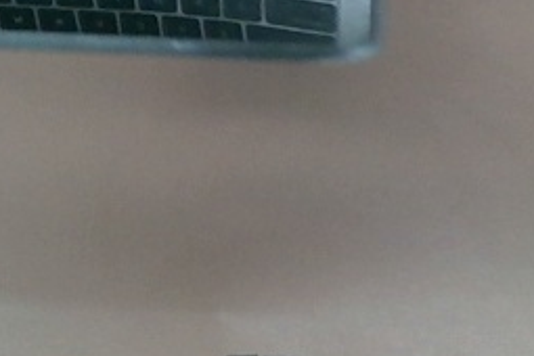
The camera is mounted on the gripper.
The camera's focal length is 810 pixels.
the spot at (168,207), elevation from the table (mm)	0
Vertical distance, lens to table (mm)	332
